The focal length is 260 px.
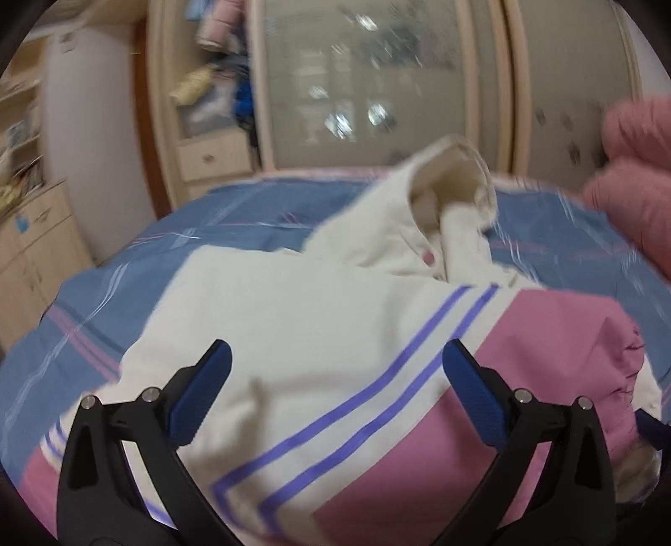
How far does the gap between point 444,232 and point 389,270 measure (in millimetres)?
124

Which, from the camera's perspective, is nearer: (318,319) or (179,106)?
(318,319)

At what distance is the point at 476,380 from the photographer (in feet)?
0.25

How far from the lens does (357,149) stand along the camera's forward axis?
0.89 m

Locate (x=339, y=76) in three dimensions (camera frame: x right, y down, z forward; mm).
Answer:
(12, -682, 738)

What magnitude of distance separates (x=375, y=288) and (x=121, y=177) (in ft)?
7.46

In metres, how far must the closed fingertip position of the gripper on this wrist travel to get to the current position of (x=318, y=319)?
0.04

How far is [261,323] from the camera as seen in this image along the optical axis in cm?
16.9

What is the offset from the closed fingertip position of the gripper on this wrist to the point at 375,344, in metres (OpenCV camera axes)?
(0.026, 0.014, 0.028)

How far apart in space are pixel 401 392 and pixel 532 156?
1.08m

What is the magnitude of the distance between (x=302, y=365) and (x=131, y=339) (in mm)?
217

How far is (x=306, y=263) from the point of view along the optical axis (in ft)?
0.66

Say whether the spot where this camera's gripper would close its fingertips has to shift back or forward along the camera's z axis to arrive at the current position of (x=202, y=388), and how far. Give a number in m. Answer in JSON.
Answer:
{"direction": "back", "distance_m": 0.051}

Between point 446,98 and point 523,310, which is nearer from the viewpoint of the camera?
point 523,310

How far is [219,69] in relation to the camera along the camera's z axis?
81.2 cm

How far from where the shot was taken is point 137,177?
62.99 inches

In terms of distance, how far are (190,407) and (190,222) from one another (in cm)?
55.2

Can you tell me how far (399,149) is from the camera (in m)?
0.85

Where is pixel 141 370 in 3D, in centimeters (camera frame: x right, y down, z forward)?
(-15.3, 8.1, 14.8)

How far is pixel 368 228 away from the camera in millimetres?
272

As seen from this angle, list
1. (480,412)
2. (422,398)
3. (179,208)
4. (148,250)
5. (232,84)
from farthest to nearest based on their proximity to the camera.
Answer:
(232,84)
(179,208)
(148,250)
(422,398)
(480,412)

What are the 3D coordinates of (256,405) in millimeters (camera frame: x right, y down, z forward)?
(-46, 79, 129)

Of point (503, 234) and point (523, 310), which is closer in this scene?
point (523, 310)

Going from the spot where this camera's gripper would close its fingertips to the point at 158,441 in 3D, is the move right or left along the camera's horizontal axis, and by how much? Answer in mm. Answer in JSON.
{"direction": "left", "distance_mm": 46}

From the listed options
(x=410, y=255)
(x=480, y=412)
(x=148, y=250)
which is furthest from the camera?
(x=148, y=250)

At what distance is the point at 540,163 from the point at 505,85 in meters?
0.34

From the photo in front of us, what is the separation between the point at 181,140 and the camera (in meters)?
1.02
